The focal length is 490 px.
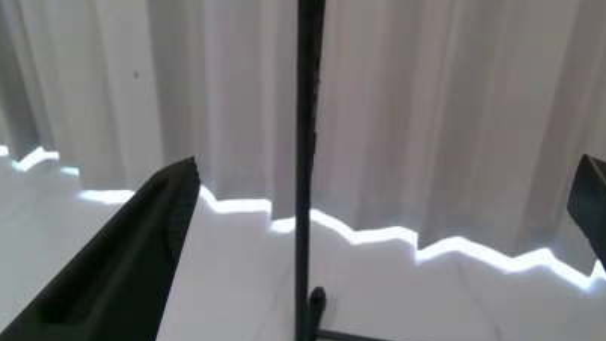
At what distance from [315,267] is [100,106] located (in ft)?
2.689

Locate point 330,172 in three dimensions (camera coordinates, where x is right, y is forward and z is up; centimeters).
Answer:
(8.3, 139.7, -0.7)

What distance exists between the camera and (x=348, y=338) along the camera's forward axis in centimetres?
102.0

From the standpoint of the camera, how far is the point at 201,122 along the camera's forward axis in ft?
4.820

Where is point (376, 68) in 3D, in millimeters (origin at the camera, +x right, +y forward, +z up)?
(182, 1204, 249)

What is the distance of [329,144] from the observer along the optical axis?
4.462 feet

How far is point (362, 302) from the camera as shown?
3.693ft

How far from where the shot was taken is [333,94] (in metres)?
1.300

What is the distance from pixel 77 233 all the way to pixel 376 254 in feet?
2.530

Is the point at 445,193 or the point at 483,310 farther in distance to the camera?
the point at 445,193

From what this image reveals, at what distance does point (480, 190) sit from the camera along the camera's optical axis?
1.295 m

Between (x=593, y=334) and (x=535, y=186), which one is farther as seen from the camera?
(x=535, y=186)

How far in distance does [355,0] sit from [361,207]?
54.5 centimetres

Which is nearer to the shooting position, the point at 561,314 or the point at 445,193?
the point at 561,314

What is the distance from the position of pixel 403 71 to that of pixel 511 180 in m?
0.397

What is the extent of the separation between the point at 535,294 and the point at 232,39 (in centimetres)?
100.4

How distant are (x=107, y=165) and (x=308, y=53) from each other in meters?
1.110

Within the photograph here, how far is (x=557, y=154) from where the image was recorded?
3.892 ft

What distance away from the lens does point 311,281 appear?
118.3 centimetres

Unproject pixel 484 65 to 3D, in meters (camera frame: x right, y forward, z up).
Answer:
(0.442, 1.167, 0.254)

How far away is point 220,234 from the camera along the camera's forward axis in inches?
52.20
